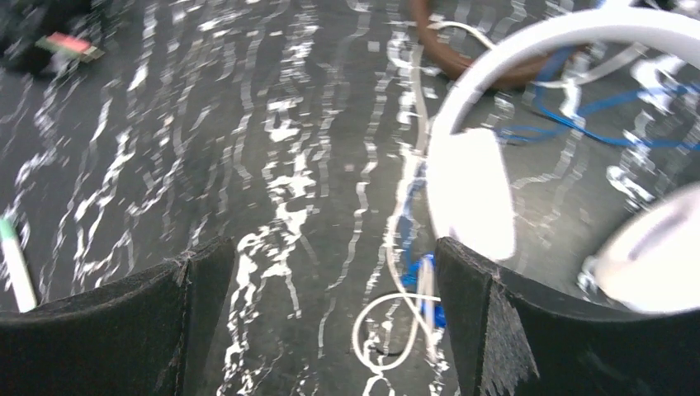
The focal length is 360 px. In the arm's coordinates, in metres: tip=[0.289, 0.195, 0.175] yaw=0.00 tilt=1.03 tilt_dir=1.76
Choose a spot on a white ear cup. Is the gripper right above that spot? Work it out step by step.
White ear cup: pixel (652, 256)
Going straight down, the gripper lands at: (396, 246)
Gap right in the picture ≈ 0.159 m
Gap up in the picture ≈ -0.009 m
Picture right, in the arm's axes = (cos(yaw), sin(yaw)) = (cos(0.00), sin(0.00)) = (1.000, 0.000)
Picture up, in the arm's axes = (-sin(yaw), cos(yaw)) = (0.000, 1.000)
Move = gap right × picture right + gap up × picture up = 0.159 × (1.000, 0.000) + (-0.009) × (0.000, 1.000) = (0.159, -0.009) m
New position = tip + move = (0.289, 0.195) + (0.159, -0.009) = (0.448, 0.186) m
Distance to move = √(0.159² + (-0.009)²) = 0.159 m
Lined up (within 0.02 m)? 0.159 ≥ 0.02, so no
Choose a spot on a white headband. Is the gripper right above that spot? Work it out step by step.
White headband: pixel (528, 50)
Going straight down, the gripper lands at: (396, 246)
Gap right in the picture ≈ 0.102 m
Gap up in the picture ≈ 0.128 m
Picture right, in the arm's axes = (cos(yaw), sin(yaw)) = (cos(0.00), sin(0.00)) = (1.000, 0.000)
Picture up, in the arm's axes = (-sin(yaw), cos(yaw)) = (0.000, 1.000)
Move = gap right × picture right + gap up × picture up = 0.102 × (1.000, 0.000) + 0.128 × (0.000, 1.000) = (0.102, 0.128) m
New position = tip + move = (0.289, 0.195) + (0.102, 0.128) = (0.391, 0.323) m
Distance to move = √(0.102² + 0.128²) = 0.164 m
Lined up (within 0.02 m)? 0.164 ≥ 0.02, so no
